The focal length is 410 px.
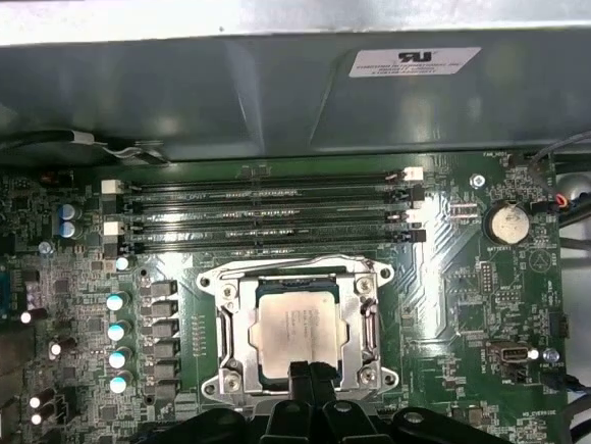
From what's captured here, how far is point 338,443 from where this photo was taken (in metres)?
0.09

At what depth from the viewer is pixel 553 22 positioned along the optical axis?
0.218ft

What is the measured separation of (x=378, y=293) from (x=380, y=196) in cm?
5.1

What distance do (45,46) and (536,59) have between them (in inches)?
4.51

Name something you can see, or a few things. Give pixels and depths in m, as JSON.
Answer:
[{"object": "silver cpu cover", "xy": [228, 328], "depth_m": 0.205}, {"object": "case wall", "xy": [268, 89], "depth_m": 0.123}, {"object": "coin battery", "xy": [503, 222], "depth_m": 0.212}]

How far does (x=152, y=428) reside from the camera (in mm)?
205

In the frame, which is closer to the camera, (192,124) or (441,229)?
(192,124)

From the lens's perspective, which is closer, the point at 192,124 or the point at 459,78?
the point at 459,78

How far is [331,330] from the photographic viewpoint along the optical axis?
204 millimetres

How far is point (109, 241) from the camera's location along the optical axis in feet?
0.63

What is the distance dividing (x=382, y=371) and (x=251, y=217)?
105 millimetres

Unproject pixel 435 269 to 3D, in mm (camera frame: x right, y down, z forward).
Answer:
(74, 25, 216)

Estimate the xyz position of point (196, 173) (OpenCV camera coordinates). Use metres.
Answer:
(-0.052, -0.025, 0.210)

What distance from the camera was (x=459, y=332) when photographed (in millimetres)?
215

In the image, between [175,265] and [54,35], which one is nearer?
[54,35]

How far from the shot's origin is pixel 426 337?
214 millimetres

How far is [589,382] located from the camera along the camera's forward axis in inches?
9.13

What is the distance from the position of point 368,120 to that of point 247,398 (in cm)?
14.8
